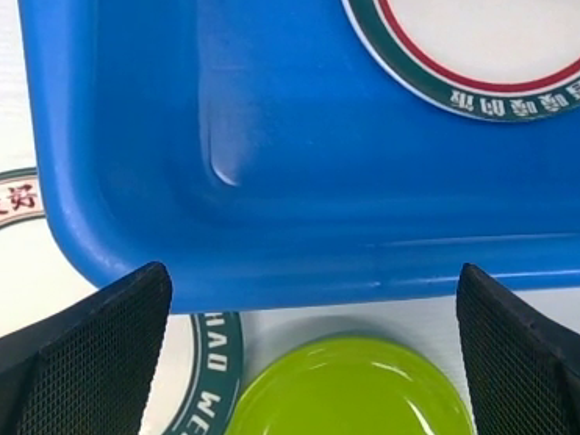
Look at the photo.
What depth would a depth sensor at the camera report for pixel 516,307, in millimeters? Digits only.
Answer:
110
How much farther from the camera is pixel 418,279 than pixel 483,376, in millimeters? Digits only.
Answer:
102
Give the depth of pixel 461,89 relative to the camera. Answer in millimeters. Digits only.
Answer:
354
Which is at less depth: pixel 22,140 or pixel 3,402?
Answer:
pixel 3,402
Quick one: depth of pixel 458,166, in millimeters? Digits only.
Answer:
366
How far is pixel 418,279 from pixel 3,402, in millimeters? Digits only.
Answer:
162
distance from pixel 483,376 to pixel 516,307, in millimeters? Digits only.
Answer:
16
